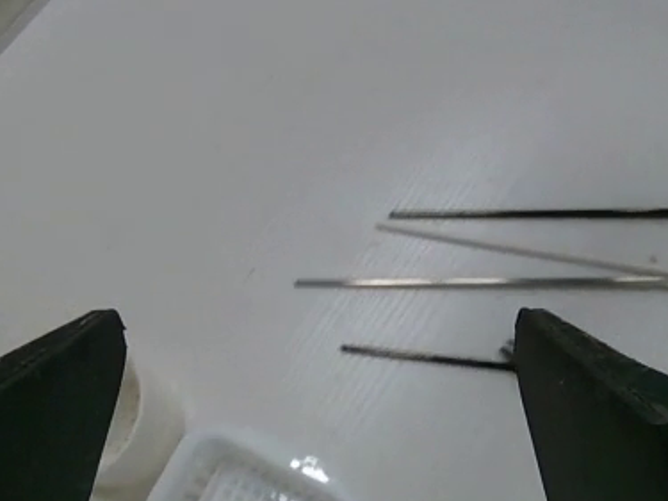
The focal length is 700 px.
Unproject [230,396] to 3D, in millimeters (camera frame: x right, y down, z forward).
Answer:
(-62, 88, 420)

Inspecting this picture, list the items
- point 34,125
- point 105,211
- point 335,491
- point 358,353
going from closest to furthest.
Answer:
point 335,491 → point 358,353 → point 105,211 → point 34,125

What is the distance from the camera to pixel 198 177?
0.480m

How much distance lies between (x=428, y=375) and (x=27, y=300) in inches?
10.36

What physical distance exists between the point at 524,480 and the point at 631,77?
0.284 metres

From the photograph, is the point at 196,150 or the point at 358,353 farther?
the point at 196,150

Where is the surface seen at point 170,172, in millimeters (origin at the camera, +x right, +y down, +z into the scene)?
(-113, -54, 484)

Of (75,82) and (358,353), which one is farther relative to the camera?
(75,82)

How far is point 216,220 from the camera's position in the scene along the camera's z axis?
46.6 cm

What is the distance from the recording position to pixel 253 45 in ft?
1.706

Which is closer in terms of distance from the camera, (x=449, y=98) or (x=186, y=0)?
(x=449, y=98)

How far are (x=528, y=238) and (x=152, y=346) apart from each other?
247mm

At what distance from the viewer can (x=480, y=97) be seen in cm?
48.5

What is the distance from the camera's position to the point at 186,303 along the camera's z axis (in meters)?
0.445

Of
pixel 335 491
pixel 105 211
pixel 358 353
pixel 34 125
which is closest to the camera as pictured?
pixel 335 491

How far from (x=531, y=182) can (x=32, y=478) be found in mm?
399

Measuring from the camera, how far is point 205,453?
0.382 meters

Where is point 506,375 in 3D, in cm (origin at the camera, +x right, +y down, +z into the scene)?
(10.2, 7.4, 41.1)

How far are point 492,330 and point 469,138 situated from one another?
13.5cm

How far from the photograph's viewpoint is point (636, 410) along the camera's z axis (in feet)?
0.286

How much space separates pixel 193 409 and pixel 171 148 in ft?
0.603

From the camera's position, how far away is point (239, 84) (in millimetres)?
507

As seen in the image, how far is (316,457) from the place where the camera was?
0.403 m
